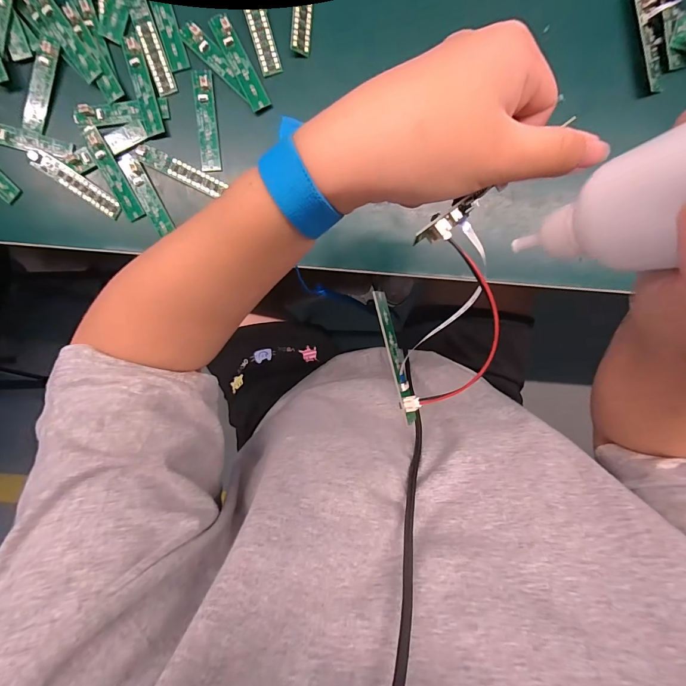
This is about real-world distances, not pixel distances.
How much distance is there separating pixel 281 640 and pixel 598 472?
0.685 feet

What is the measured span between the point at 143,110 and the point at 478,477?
0.41 m

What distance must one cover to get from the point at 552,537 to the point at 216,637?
0.18m

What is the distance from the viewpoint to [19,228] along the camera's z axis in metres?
0.52

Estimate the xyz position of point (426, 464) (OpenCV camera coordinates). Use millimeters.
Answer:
(60, 87, 249)

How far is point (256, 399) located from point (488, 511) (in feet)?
1.19

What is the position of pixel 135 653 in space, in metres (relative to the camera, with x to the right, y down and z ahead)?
(-0.079, 0.118, 0.132)

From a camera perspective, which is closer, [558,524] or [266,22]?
[558,524]

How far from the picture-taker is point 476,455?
242 millimetres

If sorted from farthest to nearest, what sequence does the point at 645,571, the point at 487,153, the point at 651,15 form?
1. the point at 651,15
2. the point at 645,571
3. the point at 487,153

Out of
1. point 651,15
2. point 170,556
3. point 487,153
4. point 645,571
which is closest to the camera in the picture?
point 487,153

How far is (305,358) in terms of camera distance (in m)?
0.53

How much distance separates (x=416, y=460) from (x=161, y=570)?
0.548 feet

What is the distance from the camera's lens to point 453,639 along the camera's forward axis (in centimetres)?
17.1

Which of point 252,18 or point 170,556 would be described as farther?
point 252,18

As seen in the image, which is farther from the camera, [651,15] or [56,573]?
[651,15]

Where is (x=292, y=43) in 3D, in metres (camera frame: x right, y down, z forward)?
(-0.044, -0.259, 0.301)

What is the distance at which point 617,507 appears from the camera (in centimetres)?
20.5

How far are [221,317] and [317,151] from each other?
11.5cm

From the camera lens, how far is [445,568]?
0.631 feet

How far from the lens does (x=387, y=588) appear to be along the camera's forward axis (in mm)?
183

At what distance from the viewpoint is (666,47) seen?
0.978 feet

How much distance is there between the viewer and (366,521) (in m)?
0.20
